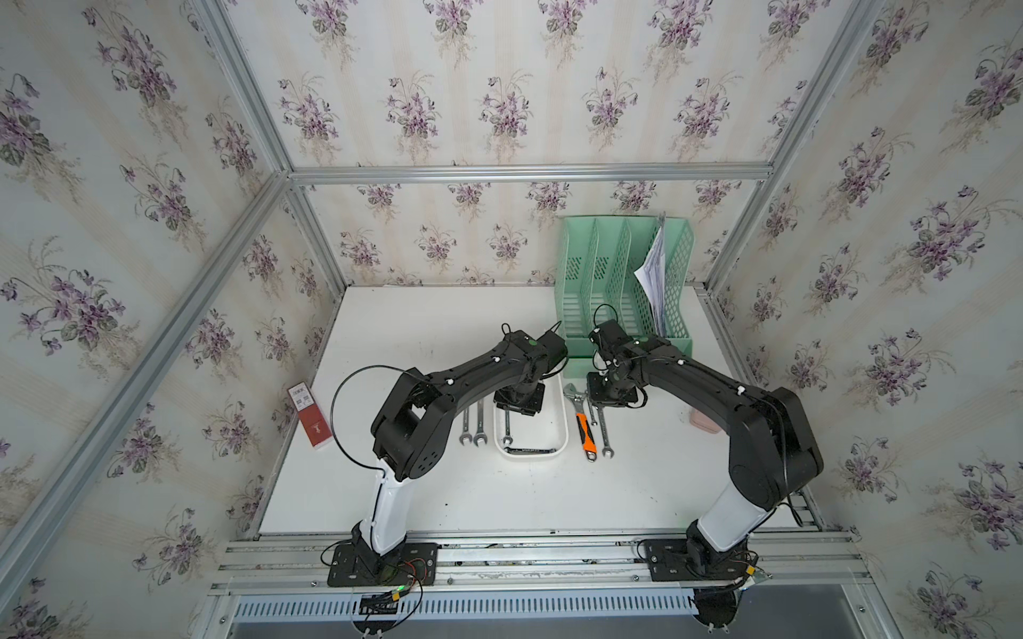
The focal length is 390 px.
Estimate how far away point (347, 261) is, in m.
1.191
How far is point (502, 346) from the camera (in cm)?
65.3
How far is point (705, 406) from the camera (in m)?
0.542
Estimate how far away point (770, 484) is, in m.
0.458
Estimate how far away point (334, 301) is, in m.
1.241
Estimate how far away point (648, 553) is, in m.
0.755
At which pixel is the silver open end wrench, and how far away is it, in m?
(607, 449), 0.893 m
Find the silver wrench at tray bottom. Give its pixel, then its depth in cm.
(512, 450), 89.2 cm
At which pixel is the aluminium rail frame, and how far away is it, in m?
(478, 573), 0.741 m
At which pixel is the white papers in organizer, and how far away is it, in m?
(651, 272), 0.883 m
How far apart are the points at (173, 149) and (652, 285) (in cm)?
96.0
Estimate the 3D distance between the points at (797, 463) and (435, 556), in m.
0.633
